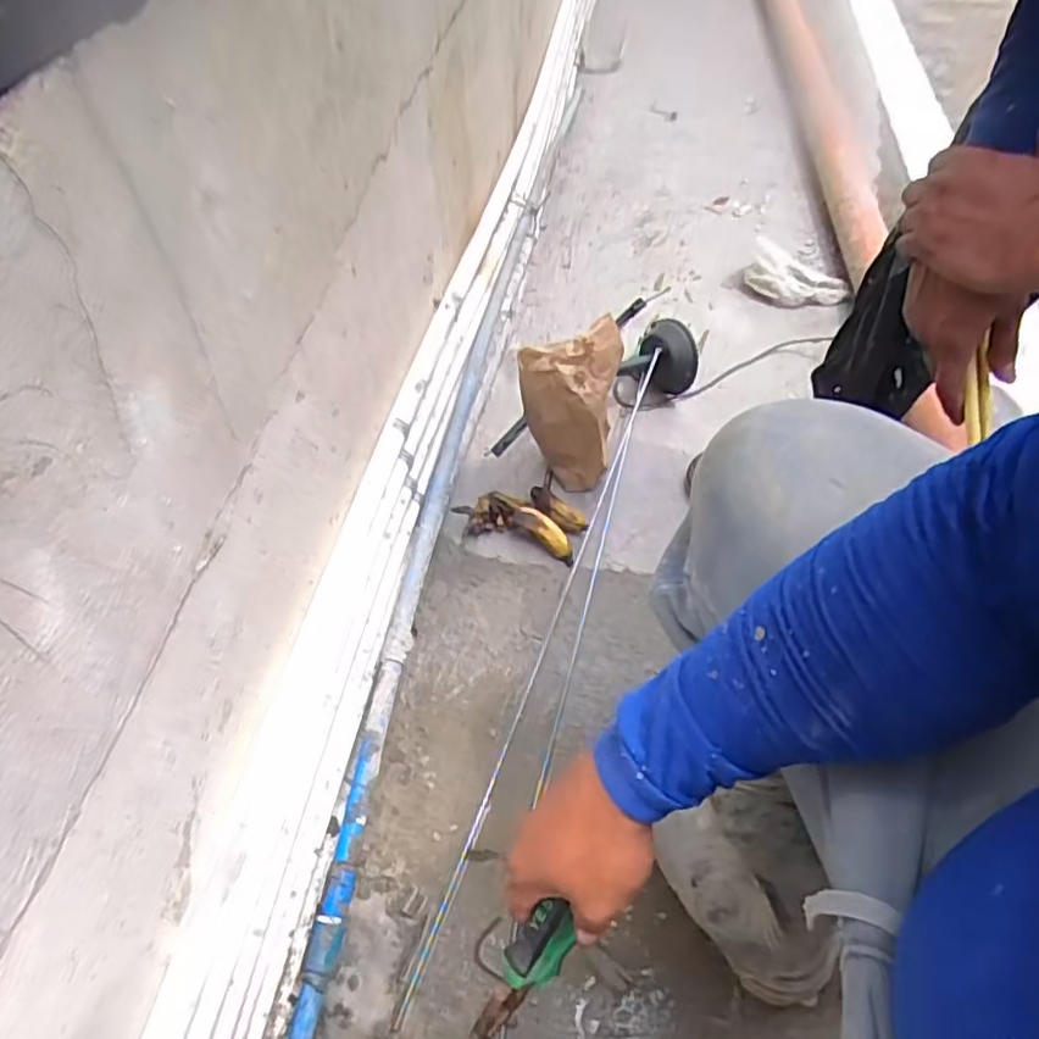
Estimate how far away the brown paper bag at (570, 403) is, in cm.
100.1
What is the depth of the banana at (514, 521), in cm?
100.3
